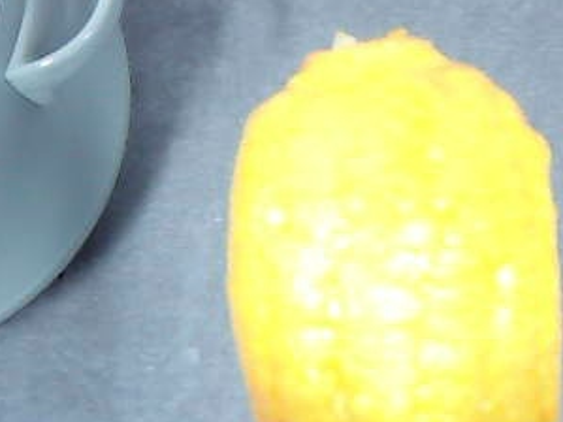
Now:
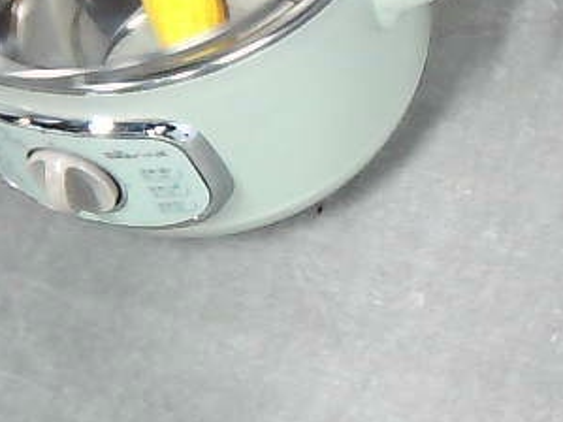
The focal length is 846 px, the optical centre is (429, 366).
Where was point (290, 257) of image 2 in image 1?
[43, 339]
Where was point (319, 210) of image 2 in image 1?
[59, 279]
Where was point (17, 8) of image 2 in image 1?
out of view
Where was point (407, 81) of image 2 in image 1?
[106, 126]
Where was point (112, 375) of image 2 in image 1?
out of view
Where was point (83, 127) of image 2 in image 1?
out of view
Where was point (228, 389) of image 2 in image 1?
out of view
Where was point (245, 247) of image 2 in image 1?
out of view
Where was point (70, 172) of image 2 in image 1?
out of view
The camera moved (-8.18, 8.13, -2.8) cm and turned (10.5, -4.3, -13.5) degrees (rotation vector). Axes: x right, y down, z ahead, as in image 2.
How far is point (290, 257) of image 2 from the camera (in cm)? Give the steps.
In image 1: (43, 339)
Lens distortion: small
Without the rotation = (43, 339) rotated by (-10.5, 4.3, 13.5) degrees = (115, 412)
Shift in x = 115 - 290 = -175 px
Pixels from centre = 115 - 429 = -314 px
Depth = (focal length * move right - pixels from centre * move ahead) / shift = (846 * (-8.18) - (-314) * (-2.8)) / (-175) = (-6920.28 - 879.2) / (-175) = -7799.48 / (-175) = 44.6 cm
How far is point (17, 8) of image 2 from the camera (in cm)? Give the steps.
In image 1: out of view, so can't triangulate
Depth by eye ≈ 43.0 cm
